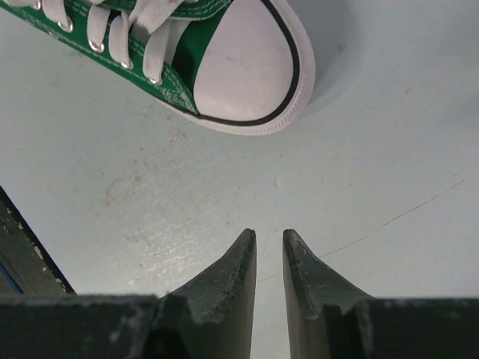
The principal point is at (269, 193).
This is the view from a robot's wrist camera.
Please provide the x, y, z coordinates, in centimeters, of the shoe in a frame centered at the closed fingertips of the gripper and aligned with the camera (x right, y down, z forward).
(-2.8, -9.0, 3.2)
